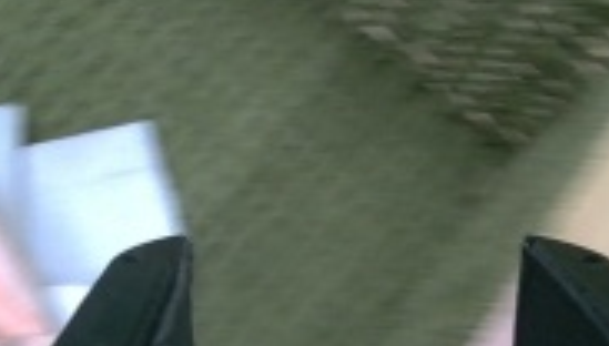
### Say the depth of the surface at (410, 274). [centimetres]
29.5 cm.

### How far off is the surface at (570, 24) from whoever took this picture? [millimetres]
The camera is 241 mm from the surface at (570, 24).

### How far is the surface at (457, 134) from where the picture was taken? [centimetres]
Depth: 31.8 cm.

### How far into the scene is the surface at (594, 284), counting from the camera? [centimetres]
8.7 cm or so.

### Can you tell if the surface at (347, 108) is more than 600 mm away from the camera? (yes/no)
No

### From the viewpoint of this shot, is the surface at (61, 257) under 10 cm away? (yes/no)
No

